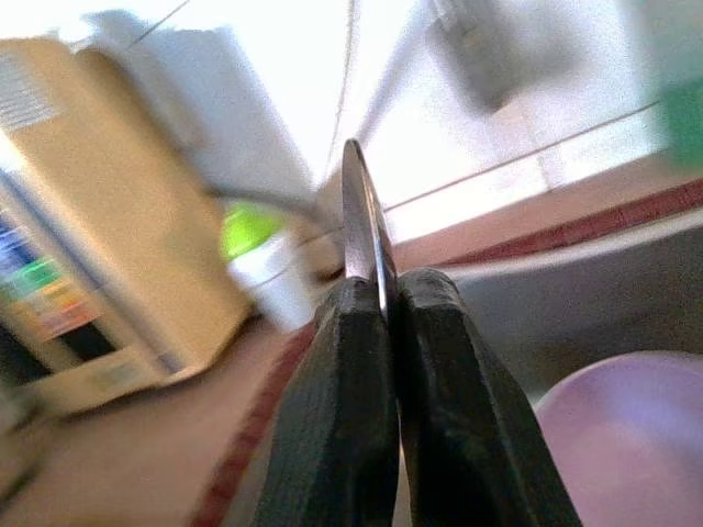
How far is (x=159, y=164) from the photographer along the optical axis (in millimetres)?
358

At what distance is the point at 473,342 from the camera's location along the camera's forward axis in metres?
0.069

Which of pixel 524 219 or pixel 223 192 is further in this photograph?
pixel 223 192

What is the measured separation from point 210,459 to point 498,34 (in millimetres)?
370

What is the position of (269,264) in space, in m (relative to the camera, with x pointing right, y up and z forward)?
(-0.068, -0.005, 0.357)

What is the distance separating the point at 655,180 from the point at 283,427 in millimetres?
361

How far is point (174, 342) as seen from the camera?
13.72 inches

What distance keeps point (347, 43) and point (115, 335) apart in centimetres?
30.9

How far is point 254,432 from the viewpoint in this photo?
0.975 ft

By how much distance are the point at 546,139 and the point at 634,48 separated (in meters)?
0.084

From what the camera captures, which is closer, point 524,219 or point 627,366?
point 627,366

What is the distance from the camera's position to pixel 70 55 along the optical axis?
0.320m

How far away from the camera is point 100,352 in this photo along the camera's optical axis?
380 mm

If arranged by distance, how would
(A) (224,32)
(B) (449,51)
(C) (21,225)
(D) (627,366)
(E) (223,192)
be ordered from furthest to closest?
(E) (223,192), (A) (224,32), (B) (449,51), (C) (21,225), (D) (627,366)

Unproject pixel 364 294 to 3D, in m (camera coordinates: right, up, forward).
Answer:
(0.002, -0.007, 0.083)

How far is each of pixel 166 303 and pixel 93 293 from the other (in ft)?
0.174

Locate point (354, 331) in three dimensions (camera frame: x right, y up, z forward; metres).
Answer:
(0.000, -0.012, 0.070)

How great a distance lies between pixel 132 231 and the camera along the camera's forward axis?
32.3 cm

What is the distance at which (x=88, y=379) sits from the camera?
1.317 ft

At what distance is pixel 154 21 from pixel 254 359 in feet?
0.994

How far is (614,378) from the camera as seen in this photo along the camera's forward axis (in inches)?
10.65

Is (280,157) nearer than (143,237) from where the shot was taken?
No

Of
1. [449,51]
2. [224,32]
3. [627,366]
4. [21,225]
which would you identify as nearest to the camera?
[627,366]
